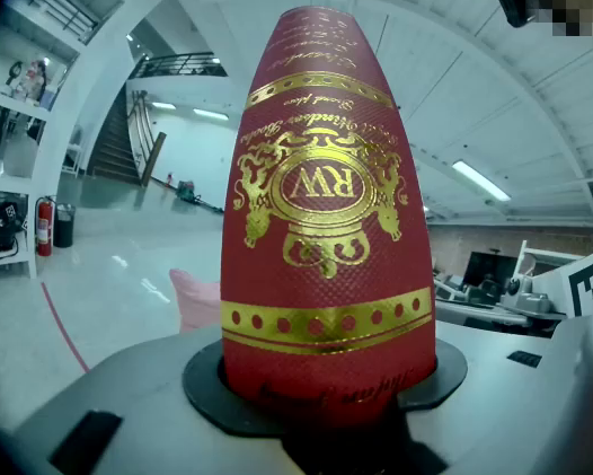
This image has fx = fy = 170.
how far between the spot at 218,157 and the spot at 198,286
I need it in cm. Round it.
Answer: 435
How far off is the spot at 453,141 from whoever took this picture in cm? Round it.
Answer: 167
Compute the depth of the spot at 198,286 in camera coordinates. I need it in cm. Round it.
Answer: 63
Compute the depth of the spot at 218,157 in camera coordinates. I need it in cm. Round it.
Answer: 400
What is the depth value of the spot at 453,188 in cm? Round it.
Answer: 282
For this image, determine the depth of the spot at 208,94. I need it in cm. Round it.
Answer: 316
